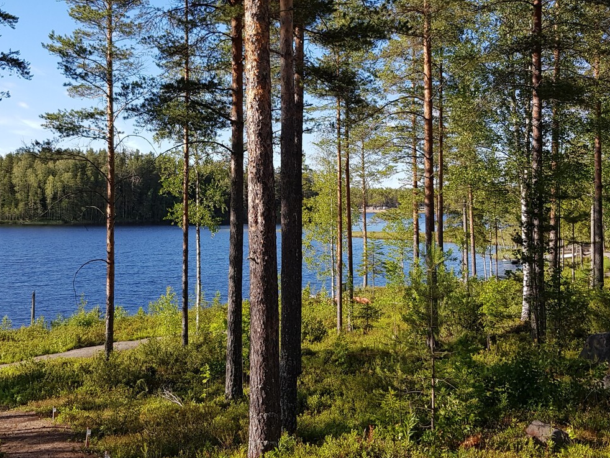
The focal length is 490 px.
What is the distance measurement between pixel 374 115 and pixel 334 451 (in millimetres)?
10886

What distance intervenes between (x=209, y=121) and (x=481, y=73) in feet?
33.3

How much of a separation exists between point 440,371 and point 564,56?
14602 mm

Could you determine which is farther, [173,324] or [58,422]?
[173,324]

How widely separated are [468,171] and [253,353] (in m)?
13.0

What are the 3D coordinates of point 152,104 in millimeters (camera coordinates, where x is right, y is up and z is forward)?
(-3523, 2881, 10664)

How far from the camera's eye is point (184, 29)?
12.1 m

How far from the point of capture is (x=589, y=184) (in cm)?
2721

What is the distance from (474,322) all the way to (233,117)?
914 cm

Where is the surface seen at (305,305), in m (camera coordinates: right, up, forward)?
(-0.09, -4.05, 27.50)

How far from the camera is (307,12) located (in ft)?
31.8

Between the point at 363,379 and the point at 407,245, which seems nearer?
the point at 363,379

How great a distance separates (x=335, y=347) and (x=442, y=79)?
9.71 m

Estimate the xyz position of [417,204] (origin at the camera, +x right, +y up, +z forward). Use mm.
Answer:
(3769, 917, 17513)

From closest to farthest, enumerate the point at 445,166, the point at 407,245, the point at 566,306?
the point at 566,306
the point at 445,166
the point at 407,245

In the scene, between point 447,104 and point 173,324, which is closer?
point 447,104

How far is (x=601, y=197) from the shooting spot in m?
20.2

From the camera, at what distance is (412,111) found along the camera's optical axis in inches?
581

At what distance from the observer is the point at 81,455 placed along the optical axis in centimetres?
989

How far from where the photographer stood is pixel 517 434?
9.73 meters

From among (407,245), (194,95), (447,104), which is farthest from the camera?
(407,245)

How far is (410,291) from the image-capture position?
9375 mm

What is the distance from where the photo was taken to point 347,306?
73.0 ft
